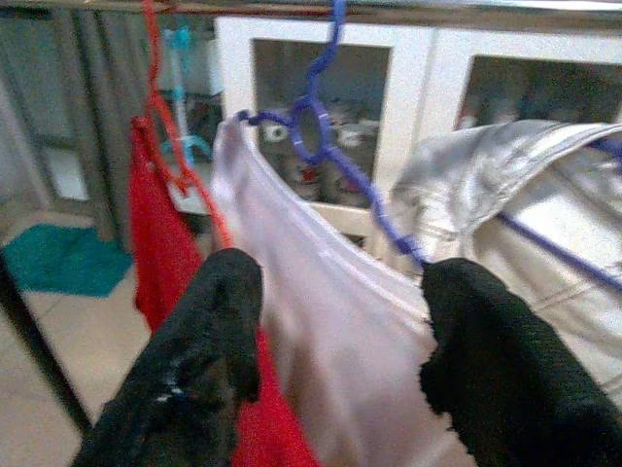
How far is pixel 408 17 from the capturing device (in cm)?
19.9

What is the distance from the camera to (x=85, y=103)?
43.07 inches

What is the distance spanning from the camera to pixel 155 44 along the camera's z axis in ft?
0.724

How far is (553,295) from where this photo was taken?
0.334 m

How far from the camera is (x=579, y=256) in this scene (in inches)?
12.14

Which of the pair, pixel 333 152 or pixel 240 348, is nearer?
pixel 240 348

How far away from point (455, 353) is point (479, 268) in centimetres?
1.9

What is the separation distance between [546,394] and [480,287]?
0.023 m

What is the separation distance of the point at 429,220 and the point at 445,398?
0.944ft

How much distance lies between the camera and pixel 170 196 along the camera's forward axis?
12.58 inches

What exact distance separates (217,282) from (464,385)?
5.4cm

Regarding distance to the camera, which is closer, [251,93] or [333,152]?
[333,152]

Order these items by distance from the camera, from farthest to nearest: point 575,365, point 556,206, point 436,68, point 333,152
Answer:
point 436,68, point 556,206, point 333,152, point 575,365

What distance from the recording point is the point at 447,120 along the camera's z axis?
27.52 inches

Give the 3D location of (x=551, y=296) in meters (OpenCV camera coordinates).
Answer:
(0.204, 0.056, 0.336)

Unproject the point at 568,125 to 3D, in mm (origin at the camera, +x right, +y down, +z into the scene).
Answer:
(175, -72, 269)

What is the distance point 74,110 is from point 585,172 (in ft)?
4.044

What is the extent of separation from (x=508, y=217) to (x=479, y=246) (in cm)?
4.2

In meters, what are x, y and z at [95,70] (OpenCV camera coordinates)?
(-0.574, -0.422, 1.038)

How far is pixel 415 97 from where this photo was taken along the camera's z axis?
0.688 metres

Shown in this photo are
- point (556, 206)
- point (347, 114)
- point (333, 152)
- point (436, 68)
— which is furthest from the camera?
point (347, 114)

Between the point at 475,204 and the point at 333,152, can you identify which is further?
the point at 475,204

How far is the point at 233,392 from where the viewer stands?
0.233 feet
